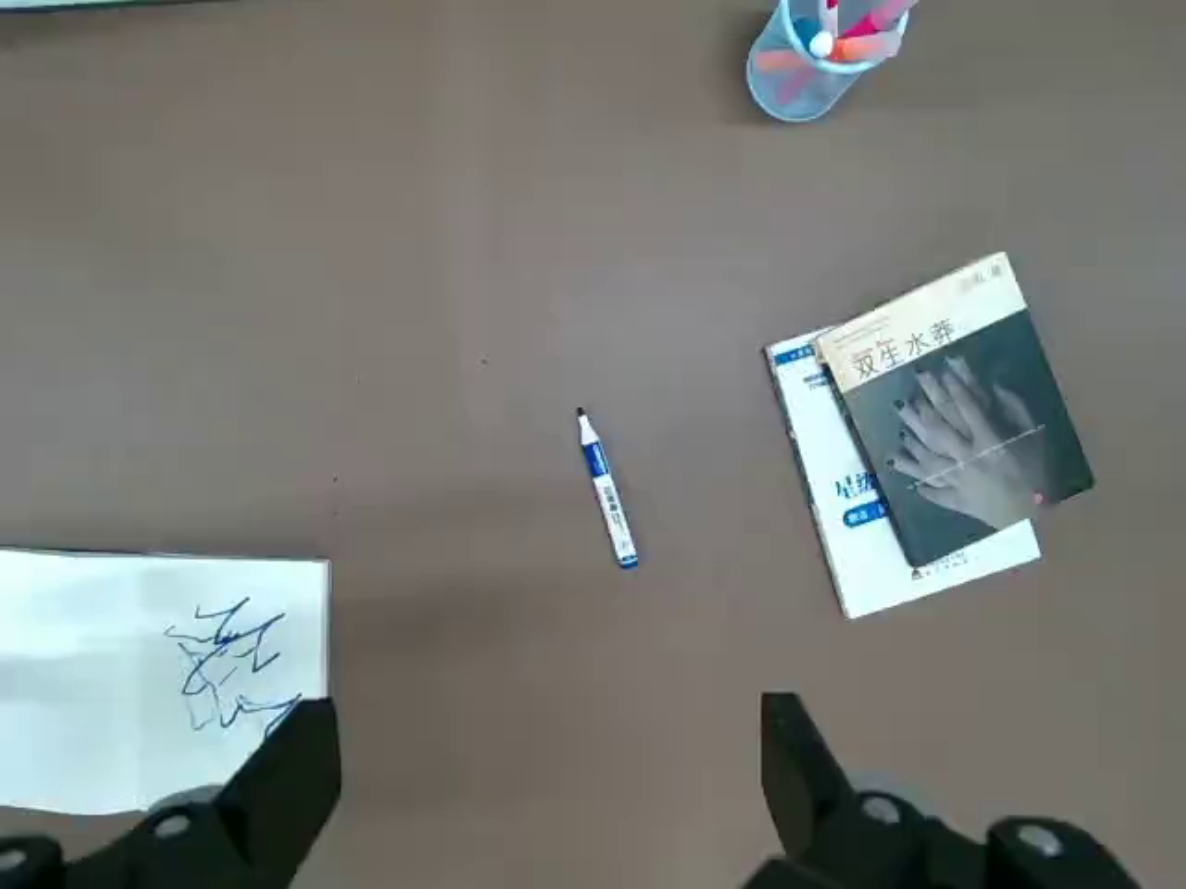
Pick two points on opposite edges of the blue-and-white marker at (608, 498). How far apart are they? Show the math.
Physical size ≈ 13.6 cm
Edges: (580, 407), (630, 567)
Size in the image = √((630 - 580)² + (567 - 407)²) = 168 px
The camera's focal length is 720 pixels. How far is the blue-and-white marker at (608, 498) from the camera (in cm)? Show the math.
Distance = focal length × physical size / size in the image = 720 × 13.6 / 168 = 58.3 cm
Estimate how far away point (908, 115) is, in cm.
58.9
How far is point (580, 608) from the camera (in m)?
0.60
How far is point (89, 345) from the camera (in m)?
0.57
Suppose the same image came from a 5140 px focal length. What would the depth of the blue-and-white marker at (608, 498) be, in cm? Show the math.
Distance = focal length × physical size / size in the image = 5140 × 13.6 / 168 = 416.1 cm
